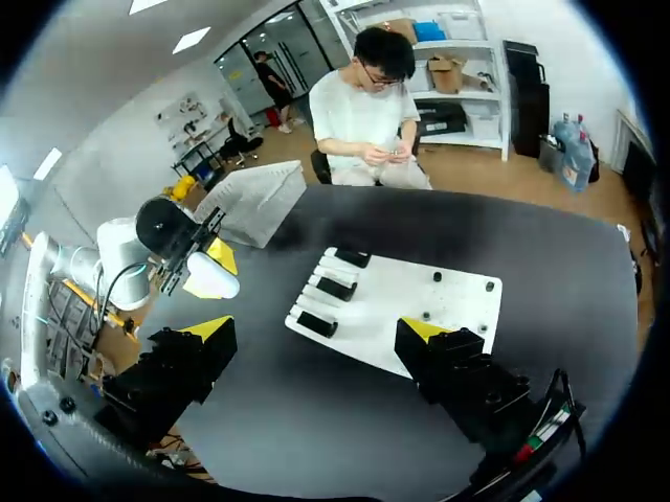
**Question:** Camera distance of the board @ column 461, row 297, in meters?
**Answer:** Approx. 0.249 m

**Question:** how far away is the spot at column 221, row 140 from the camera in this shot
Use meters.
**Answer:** Approx. 3.980 m

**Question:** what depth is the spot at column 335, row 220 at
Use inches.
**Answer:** Approx. 18.0 in

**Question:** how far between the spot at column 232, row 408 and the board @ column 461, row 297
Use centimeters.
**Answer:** Approx. 38.6 cm

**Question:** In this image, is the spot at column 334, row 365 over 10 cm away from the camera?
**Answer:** Yes

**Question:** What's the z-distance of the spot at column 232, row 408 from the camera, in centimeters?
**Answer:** Approx. 26.6 cm

